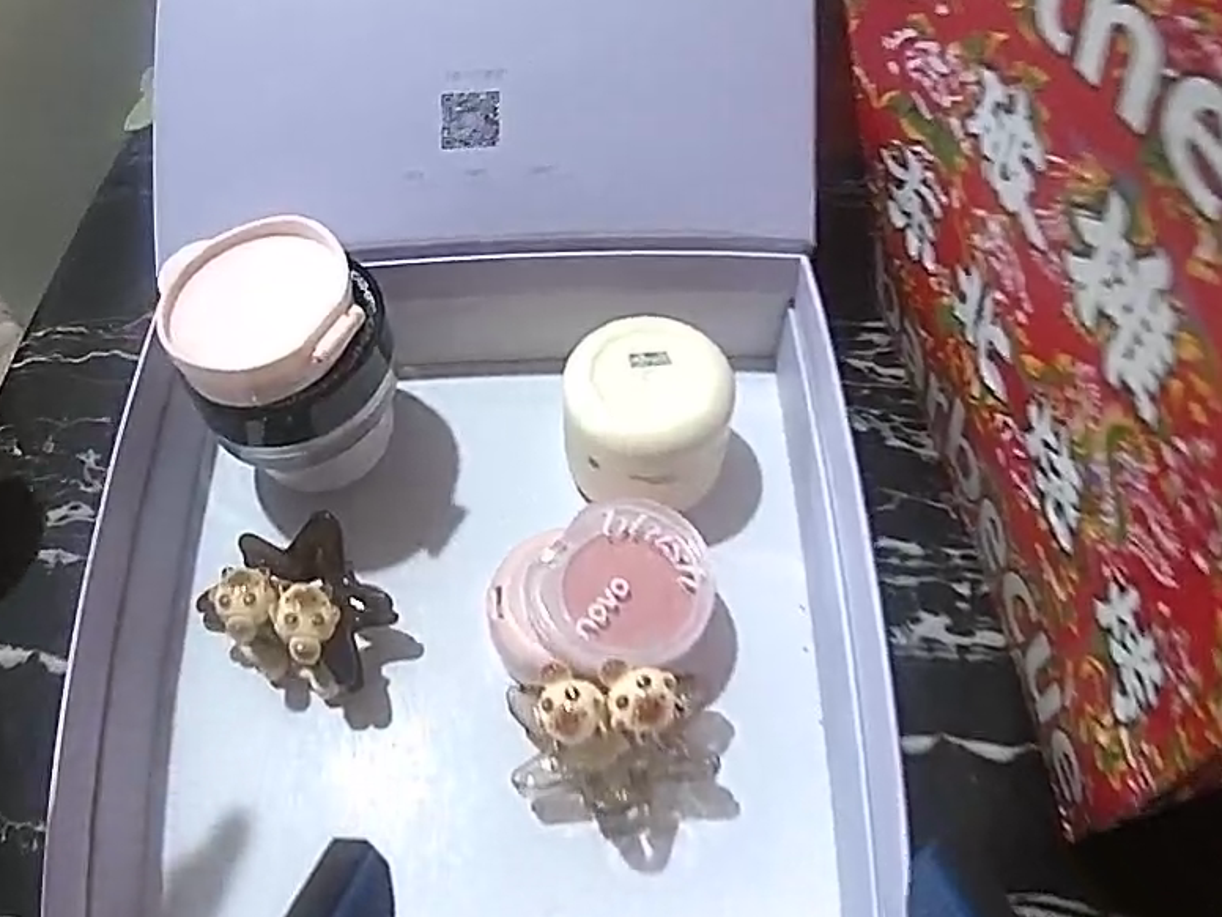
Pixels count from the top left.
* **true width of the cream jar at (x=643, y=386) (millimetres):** 50
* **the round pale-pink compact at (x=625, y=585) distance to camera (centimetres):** 27.4
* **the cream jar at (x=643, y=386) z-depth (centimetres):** 28.5
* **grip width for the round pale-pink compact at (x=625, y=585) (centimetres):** 5.0
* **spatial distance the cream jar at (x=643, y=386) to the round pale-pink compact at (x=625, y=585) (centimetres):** 6.1
